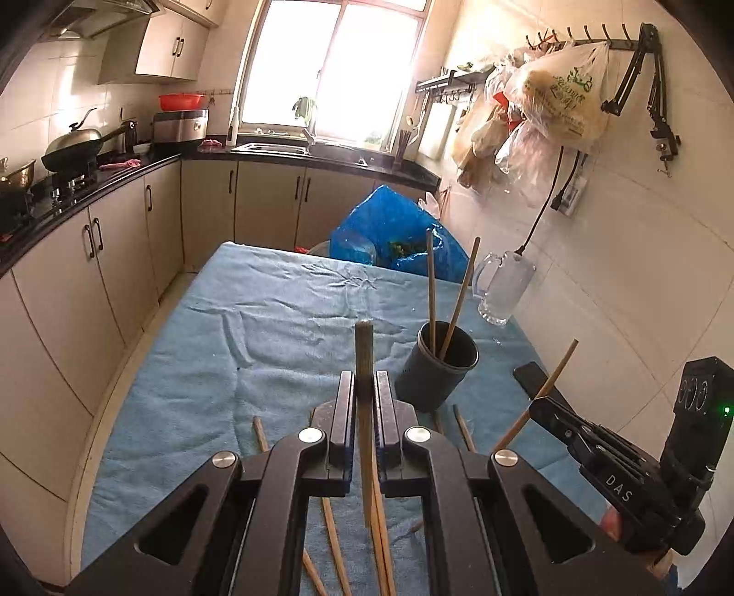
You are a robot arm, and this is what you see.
the surface at (588,185) range from camera (mm): 488
z offset the blue towel-covered table seen at (275,330) from the thin wooden chopstick seen at (364,367) (mm): 291
sensor-to-surface at (584,223) distance (mm): 517
